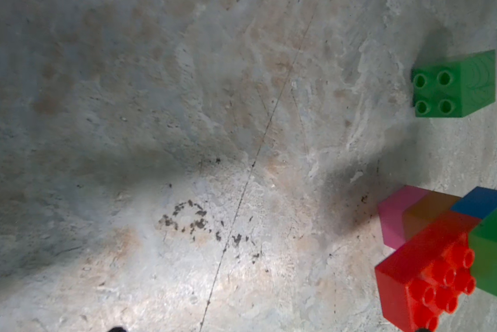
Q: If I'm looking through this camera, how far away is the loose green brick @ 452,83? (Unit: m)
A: 0.180
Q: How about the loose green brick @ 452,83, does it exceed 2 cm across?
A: Yes
